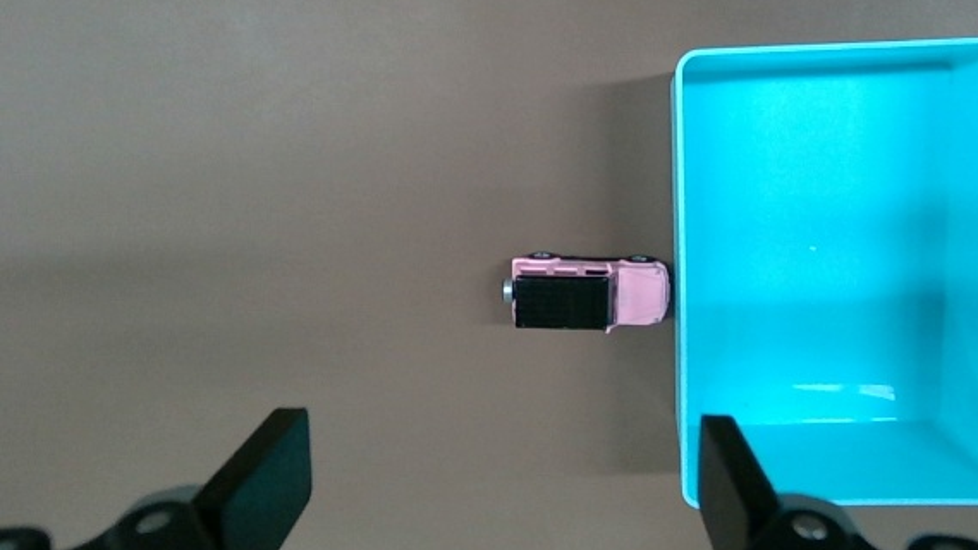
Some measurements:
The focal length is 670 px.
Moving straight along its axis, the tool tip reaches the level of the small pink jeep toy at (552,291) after 336 mm.
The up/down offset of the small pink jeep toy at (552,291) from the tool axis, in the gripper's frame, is 61 mm down.
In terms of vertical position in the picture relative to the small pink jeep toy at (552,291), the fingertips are further down.
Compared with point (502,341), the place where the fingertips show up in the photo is lower.
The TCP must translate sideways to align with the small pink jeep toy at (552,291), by 13 mm to the right.
